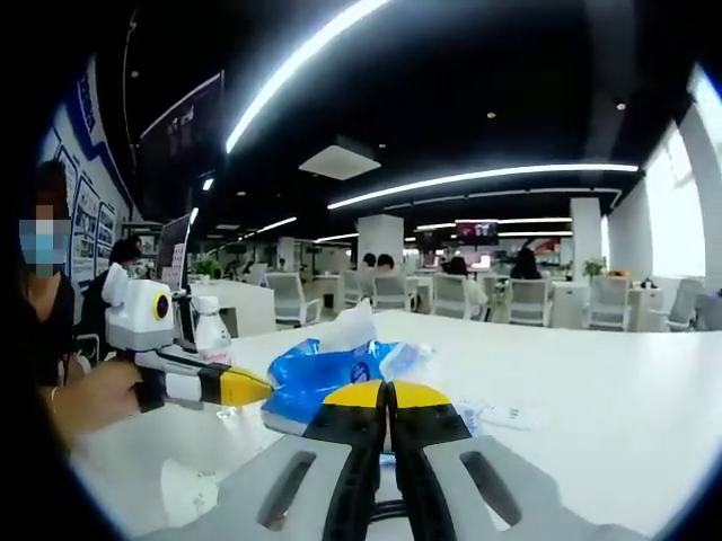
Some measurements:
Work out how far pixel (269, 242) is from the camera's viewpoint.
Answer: The depth is 483.5 cm.
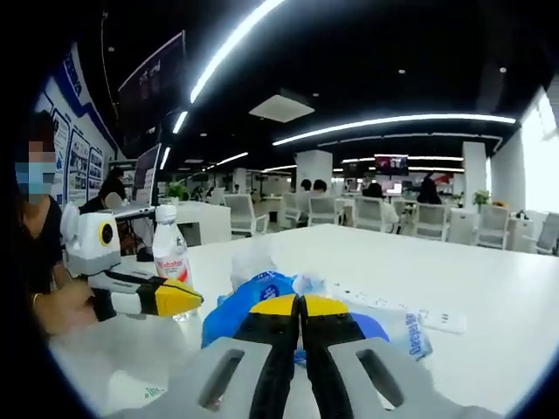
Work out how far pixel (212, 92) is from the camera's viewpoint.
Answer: The depth is 260.5 cm.
